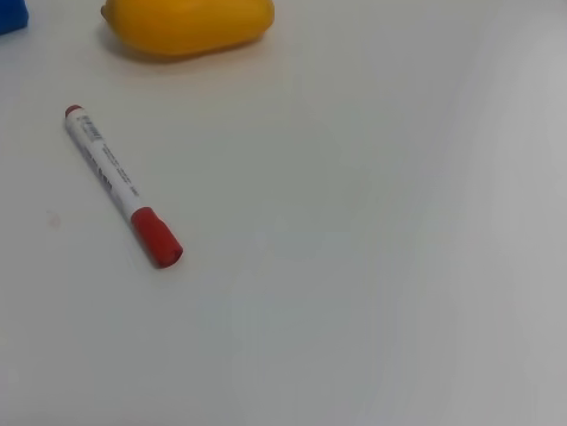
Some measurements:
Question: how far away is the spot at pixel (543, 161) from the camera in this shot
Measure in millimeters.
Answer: 476 mm

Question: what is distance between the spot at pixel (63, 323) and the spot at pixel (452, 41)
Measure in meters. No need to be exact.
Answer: 0.35 m

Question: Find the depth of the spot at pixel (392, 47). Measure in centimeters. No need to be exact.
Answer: 55 cm

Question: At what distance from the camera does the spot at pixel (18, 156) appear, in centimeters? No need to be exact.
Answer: 48 cm

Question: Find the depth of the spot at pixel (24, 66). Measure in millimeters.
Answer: 539 mm

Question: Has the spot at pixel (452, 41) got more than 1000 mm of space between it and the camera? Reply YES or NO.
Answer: NO

